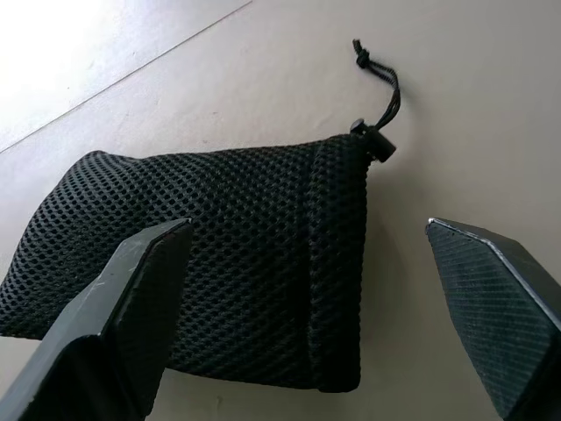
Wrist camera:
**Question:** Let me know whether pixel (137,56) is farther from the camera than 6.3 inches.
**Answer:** yes

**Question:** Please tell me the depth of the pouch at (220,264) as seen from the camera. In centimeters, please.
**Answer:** approximately 12.1 centimeters

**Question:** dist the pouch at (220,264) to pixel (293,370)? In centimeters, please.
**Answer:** approximately 4.2 centimeters

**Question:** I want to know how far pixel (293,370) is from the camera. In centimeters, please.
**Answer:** approximately 10.5 centimeters

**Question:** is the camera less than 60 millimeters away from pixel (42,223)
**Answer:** no

